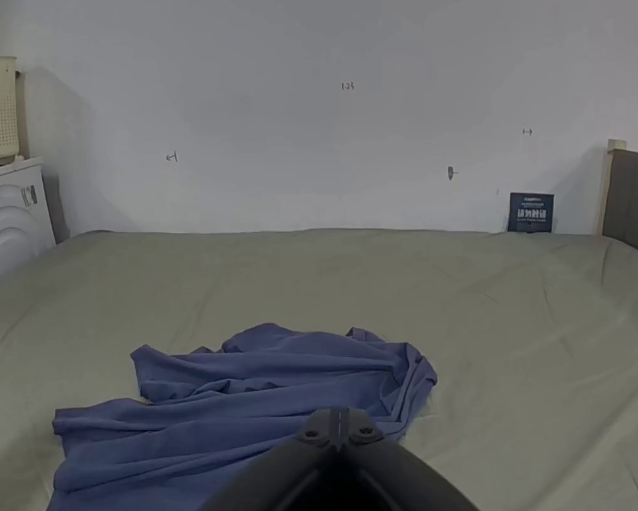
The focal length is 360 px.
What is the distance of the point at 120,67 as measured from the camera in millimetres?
1117

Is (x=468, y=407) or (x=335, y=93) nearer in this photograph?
(x=468, y=407)

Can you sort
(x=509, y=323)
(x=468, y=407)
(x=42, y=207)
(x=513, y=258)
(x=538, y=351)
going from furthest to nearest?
(x=42, y=207)
(x=513, y=258)
(x=509, y=323)
(x=538, y=351)
(x=468, y=407)

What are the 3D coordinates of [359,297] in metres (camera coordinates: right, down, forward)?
(0.078, 0.081, 0.683)

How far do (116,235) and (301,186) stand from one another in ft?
2.350

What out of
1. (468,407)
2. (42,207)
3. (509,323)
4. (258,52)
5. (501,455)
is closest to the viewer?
(501,455)

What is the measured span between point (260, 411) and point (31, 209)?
1.352 m

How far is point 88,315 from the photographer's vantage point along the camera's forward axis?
64.1 cm

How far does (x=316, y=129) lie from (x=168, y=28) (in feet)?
2.223

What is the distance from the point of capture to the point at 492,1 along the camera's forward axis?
2.918ft

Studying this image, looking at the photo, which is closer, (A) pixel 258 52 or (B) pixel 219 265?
(B) pixel 219 265

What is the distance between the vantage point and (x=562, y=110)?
973mm

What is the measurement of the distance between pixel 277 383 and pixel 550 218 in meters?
1.154

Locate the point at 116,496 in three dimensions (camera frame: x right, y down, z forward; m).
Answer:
(-0.216, 0.248, 0.280)

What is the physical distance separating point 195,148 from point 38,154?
858mm

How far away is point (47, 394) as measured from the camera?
415 mm

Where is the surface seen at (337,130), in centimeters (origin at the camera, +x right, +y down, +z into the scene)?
(5.7, -40.5, 111.2)

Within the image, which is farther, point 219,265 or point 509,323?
point 219,265

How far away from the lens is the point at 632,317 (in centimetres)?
49.0

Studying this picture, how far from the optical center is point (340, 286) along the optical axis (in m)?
0.732

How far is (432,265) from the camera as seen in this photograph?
817 mm

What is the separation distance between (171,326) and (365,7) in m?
1.069

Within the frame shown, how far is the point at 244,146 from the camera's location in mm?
1169
